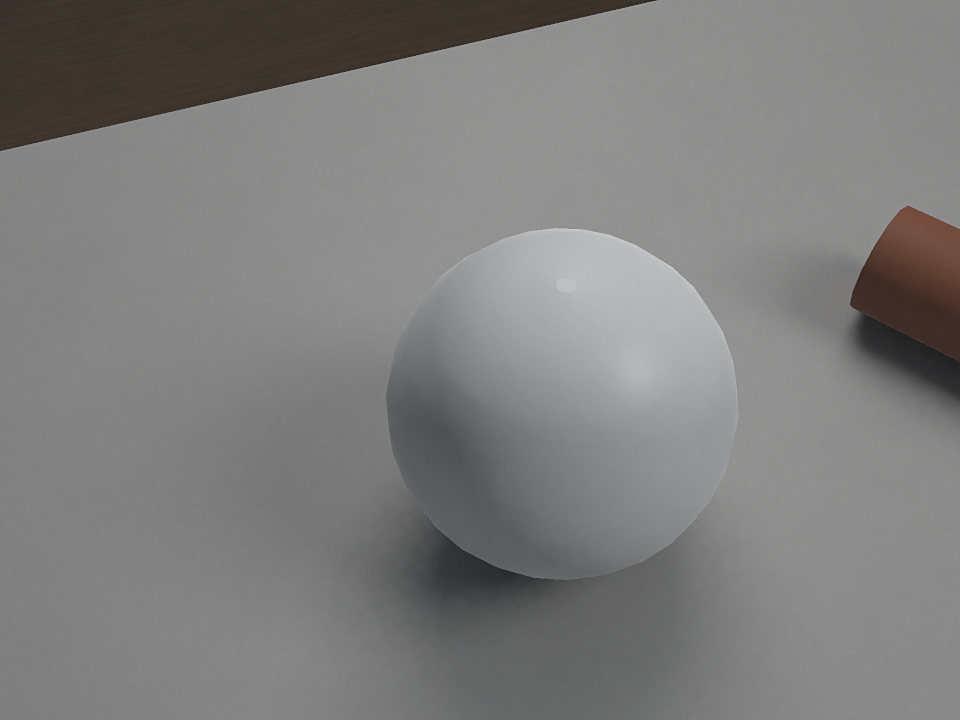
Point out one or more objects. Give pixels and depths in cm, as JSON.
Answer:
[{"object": "ball", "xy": [562, 404], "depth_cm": 17.3}]

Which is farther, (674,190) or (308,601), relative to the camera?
(674,190)

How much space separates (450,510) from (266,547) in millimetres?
53

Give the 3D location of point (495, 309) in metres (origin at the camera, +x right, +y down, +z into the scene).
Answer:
(0.002, -0.008, 0.180)

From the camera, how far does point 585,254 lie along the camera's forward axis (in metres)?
0.19

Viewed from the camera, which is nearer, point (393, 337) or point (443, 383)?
point (443, 383)

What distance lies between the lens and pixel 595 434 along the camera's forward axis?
0.17 meters

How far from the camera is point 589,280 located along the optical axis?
0.18 meters

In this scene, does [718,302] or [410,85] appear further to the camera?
[410,85]

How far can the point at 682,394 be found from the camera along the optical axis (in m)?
0.18

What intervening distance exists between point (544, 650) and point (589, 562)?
0.097 feet

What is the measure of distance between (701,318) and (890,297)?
7.1 cm

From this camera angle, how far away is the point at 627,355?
17.5cm

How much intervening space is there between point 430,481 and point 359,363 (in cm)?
7.0

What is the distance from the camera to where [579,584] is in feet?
0.71

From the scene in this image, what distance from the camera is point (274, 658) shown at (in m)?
0.21

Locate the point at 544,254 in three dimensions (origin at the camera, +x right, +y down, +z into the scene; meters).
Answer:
(0.011, -0.017, 0.186)

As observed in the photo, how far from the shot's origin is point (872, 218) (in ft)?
0.90
